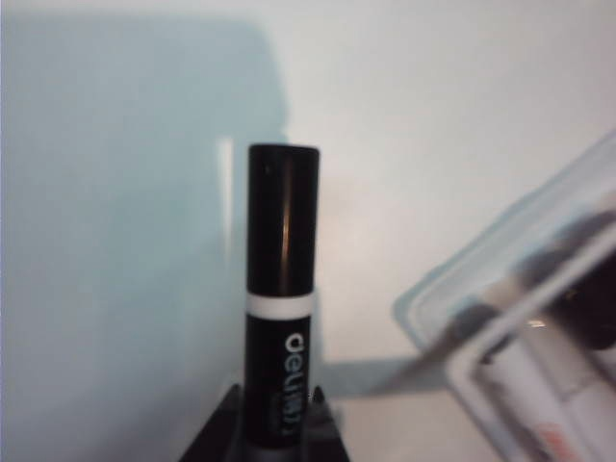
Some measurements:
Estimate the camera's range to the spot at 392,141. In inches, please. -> about 5.1in
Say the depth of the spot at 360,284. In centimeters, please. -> about 13.5cm
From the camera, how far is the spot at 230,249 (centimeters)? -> about 12.7cm
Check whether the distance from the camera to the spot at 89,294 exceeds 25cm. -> nope
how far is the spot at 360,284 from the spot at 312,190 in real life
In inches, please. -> about 2.2in
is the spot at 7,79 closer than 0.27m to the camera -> yep
